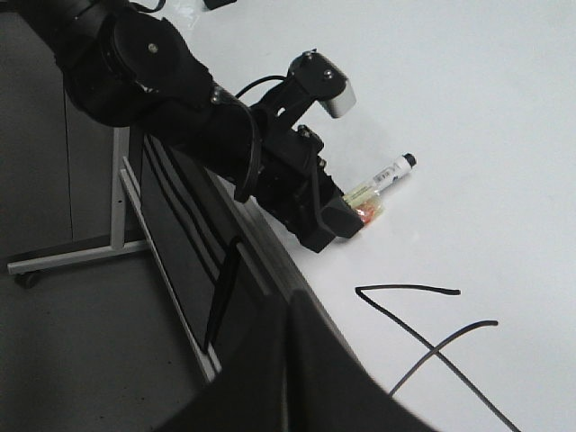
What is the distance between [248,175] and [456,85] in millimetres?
251

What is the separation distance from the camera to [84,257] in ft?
4.474

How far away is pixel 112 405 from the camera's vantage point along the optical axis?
113.3 centimetres

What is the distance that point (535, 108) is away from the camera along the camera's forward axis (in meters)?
0.397

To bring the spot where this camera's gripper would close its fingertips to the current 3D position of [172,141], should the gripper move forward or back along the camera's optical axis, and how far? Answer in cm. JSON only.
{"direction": "forward", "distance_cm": 19.3}

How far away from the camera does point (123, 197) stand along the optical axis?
1.253 meters

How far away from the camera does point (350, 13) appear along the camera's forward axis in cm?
54.9

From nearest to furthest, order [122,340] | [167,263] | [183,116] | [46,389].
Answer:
[183,116]
[167,263]
[46,389]
[122,340]

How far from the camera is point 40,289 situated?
132.7 centimetres

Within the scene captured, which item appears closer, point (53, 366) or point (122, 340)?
point (53, 366)

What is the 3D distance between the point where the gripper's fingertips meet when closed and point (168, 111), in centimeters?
21.0

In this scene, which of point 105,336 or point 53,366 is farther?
point 105,336

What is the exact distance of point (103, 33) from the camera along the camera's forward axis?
0.263 meters

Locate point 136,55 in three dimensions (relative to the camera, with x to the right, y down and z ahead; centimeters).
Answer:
(-9.2, -9.0, 26.3)

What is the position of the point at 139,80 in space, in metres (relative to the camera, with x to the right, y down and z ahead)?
(-0.091, -0.075, 0.264)

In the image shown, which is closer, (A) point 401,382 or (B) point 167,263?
(A) point 401,382

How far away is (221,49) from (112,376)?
3.138 feet

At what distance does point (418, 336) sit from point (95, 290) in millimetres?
1244

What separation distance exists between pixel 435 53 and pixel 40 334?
1248 mm

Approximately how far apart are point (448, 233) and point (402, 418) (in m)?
0.340

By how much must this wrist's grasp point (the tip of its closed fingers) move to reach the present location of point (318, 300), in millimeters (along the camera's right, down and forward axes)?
(24, 54, 288)

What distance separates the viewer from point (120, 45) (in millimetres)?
257

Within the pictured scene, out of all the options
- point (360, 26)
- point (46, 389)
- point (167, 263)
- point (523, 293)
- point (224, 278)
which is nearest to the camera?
point (523, 293)

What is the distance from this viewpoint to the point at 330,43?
21.31 inches

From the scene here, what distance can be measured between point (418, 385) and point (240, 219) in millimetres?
245

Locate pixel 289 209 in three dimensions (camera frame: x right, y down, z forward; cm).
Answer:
(-0.2, 0.2, 35.8)

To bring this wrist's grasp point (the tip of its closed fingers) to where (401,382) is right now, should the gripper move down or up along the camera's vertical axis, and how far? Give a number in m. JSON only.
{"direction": "down", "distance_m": 0.106}
